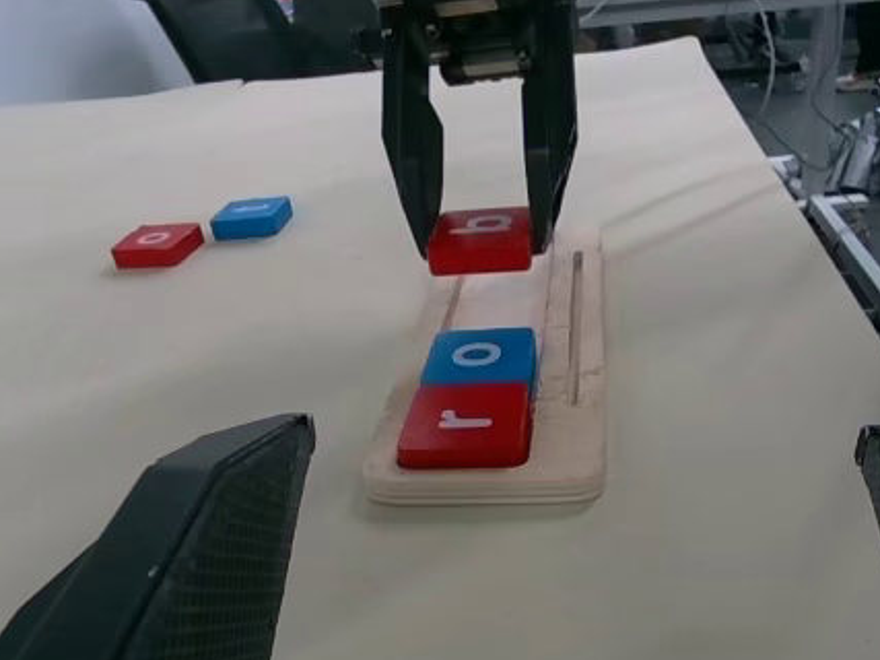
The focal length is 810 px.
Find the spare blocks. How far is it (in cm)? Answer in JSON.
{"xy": [153, 248], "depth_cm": 36.0}
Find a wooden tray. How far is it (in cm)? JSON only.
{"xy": [584, 413], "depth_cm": 21.9}
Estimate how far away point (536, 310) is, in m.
0.27
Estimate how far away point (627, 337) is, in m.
0.27
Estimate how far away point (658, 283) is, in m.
0.30
